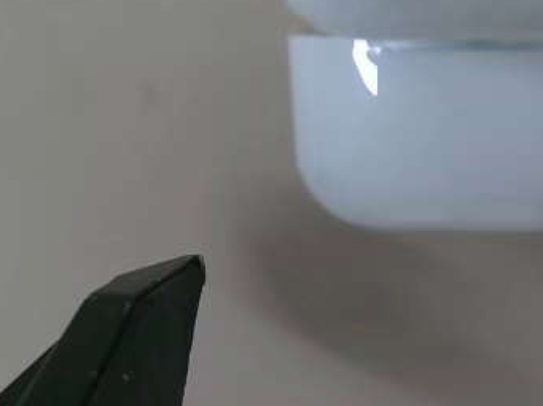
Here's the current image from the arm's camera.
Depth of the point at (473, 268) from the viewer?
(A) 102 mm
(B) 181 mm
(A) 102 mm
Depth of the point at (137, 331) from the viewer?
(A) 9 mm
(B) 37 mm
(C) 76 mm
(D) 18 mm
(C) 76 mm
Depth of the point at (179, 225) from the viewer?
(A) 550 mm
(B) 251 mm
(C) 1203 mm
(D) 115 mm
(D) 115 mm
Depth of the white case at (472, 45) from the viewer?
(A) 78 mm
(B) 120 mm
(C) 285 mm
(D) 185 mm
(A) 78 mm
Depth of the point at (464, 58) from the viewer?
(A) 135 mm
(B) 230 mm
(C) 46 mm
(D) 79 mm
(D) 79 mm
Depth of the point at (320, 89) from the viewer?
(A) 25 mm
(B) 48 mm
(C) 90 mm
(C) 90 mm
